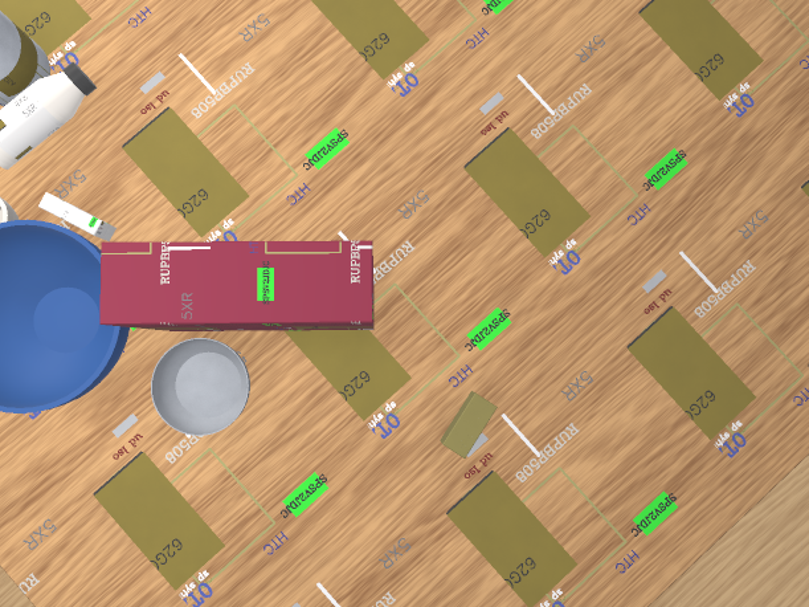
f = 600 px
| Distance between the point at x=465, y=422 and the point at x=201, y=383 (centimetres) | 26 |
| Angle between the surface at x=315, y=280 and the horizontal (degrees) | 0 |
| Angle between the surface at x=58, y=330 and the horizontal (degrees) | 0 |
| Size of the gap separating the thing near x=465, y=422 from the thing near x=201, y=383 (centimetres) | 19 |
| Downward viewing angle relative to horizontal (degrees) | 85 |
